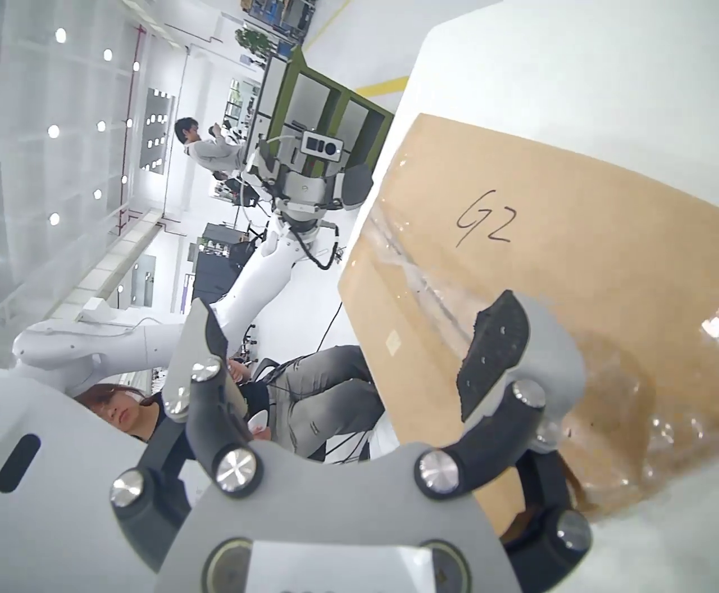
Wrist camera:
<question>Which one is farther, camera-wise: the surface at x=360, y=183 or the surface at x=100, y=60?</question>
<answer>the surface at x=100, y=60</answer>
<question>For this photo, is the surface at x=350, y=112 or the surface at x=113, y=21 closer to the camera?</question>
<answer>the surface at x=350, y=112</answer>
<question>Give the depth of the surface at x=285, y=70 relative to the camera.</question>
<answer>1.41 meters</answer>
<question>For this image, determine the depth of the surface at x=464, y=30.</question>
<answer>0.46 meters</answer>
<question>How far would I have to move to get from the surface at x=350, y=112 to the surface at x=464, y=30 in a straight line?</question>
<answer>1.43 meters</answer>
<question>Say the depth of the surface at x=221, y=340.</question>
<answer>0.10 meters</answer>
